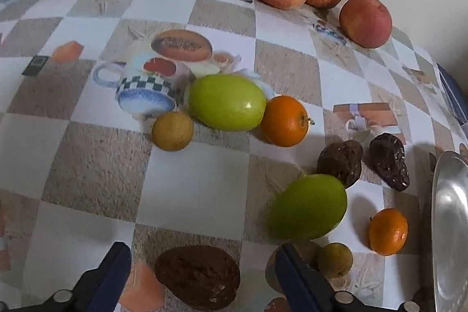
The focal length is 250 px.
(1) Can you estimate how wide the green apple @ (224, 101) actually is? Give it in cm. Answer in JSON.
Solution: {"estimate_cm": 4.9}
(2) How far is the green apple @ (224, 101) from where the picture was taken? Give it in cm. Answer in JSON.
Solution: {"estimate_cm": 14.6}
